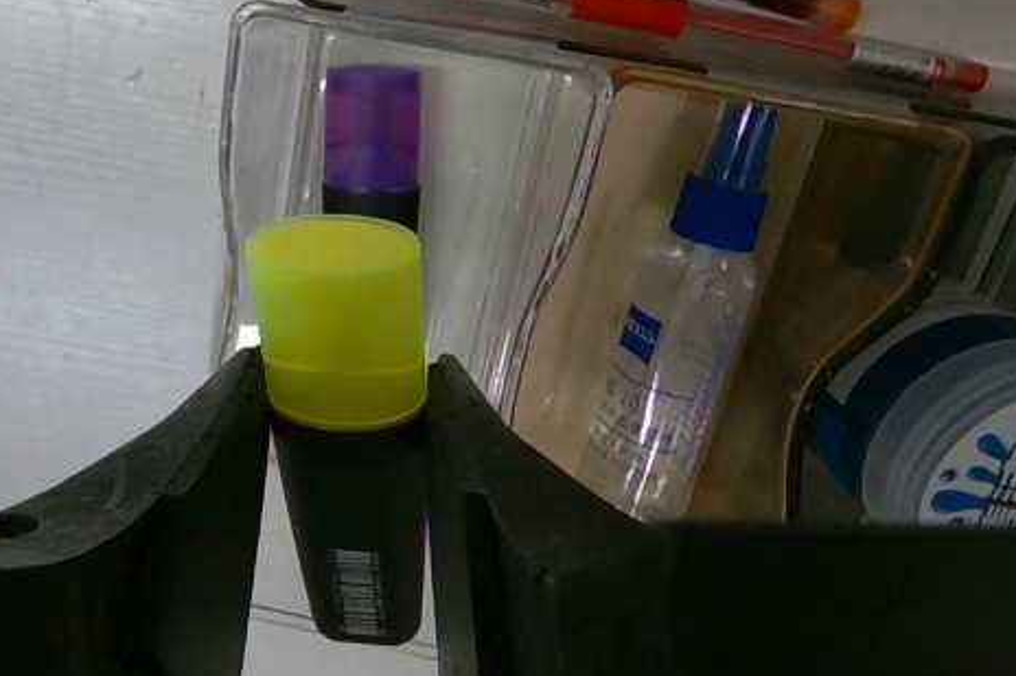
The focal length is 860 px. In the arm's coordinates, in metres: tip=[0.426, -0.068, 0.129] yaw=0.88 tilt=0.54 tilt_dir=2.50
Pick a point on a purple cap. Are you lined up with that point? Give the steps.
Purple cap: pixel (373, 136)
Where the gripper would land: (346, 371)
Gap right in the image: about 0.000 m
Gap up in the image: about 0.023 m
Image right, in the arm's axes = (cos(yaw), sin(yaw)) = (cos(0.88), sin(0.88)) = (0.637, 0.771)
Image up, in the arm's axes = (-sin(yaw), cos(yaw)) = (-0.771, 0.637)
Move = gap right * image right + gap up * image up = 0.000 * (0.637, 0.771) + 0.023 * (-0.771, 0.637) = (-0.018, 0.015) m
Goal = tip + move = (0.426, -0.068) + (-0.018, 0.015) = (0.408, -0.053) m
Distance to move = sqrt((-0.018)^2 + 0.015^2) = 0.023 m
Lined up (within 0.02 m)? 0.023 >= 0.02, so no
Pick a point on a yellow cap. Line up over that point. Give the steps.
Yellow cap: pixel (342, 329)
Where the gripper would land: (346, 371)
Gap right in the image: about 0.001 m
Gap up in the image: about 0.015 m
Image right, in the arm's axes = (cos(yaw), sin(yaw)) = (cos(0.88), sin(0.88)) = (0.637, 0.771)
Image up, in the arm's axes = (-sin(yaw), cos(yaw)) = (-0.771, 0.637)
Move = gap right * image right + gap up * image up = 0.001 * (0.637, 0.771) + 0.015 * (-0.771, 0.637) = (-0.011, 0.010) m
Goal = tip + move = (0.426, -0.068) + (-0.011, 0.010) = (0.415, -0.058) m
Distance to move = sqrt((-0.011)^2 + 0.010^2) = 0.015 m
Lined up before moving (within 0.02 m)? 0.015 < 0.02, so yes
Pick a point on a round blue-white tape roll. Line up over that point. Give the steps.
Round blue-white tape roll: pixel (957, 432)
Where the gripper would land: (346, 371)
Gap right in the image: about 0.135 m
Gap up in the image: about -0.033 m
Image right, in the arm's axes = (cos(yaw), sin(yaw)) = (cos(0.88), sin(0.88)) = (0.637, 0.771)
Image up, in the arm's axes = (-sin(yaw), cos(yaw)) = (-0.771, 0.637)
Move = gap right * image right + gap up * image up = 0.135 * (0.637, 0.771) + (-0.033) * (-0.771, 0.637) = (0.111, 0.083) m
Goal = tip + move = (0.426, -0.068) + (0.111, 0.083) = (0.537, 0.015) m
Distance to move = sqrt(0.111^2 + 0.083^2) = 0.139 m
Lined up before moving (within 0.02 m)? 0.139 >= 0.02, so no
